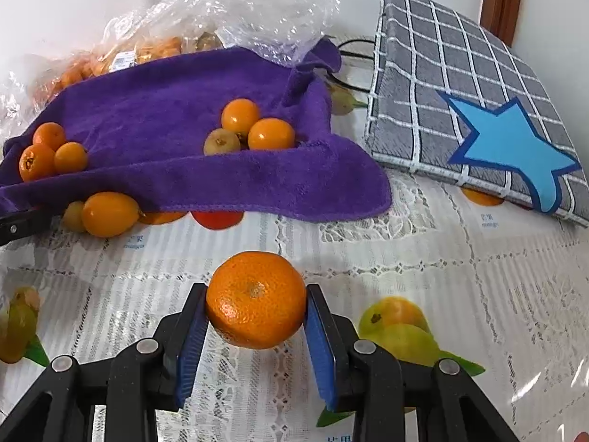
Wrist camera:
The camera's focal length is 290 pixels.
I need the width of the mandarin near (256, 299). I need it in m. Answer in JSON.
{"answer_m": 0.038}
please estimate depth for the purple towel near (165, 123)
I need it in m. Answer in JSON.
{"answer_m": 0.261}
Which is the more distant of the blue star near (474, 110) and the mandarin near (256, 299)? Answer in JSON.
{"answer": "blue star"}
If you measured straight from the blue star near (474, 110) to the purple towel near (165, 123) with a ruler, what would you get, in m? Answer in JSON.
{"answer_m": 0.300}
